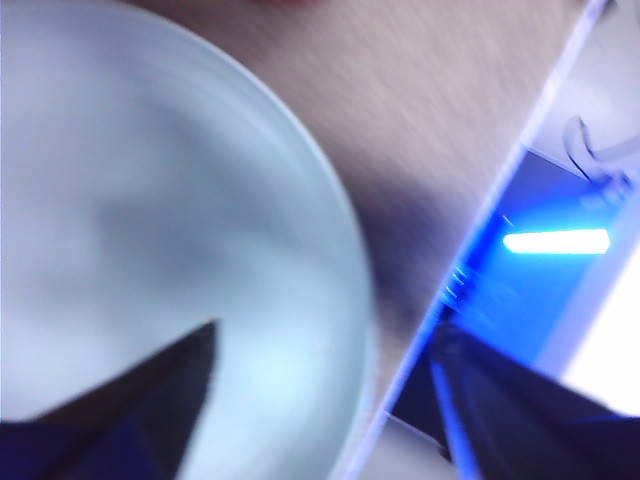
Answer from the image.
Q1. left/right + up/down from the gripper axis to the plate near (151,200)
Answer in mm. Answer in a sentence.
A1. It's 68 mm left and 25 mm up in the gripper's frame.

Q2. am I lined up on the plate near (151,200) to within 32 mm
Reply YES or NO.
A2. NO

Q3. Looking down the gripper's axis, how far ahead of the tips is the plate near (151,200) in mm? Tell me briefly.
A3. That'd be 54 mm.

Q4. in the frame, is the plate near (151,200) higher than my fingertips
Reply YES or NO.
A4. YES.

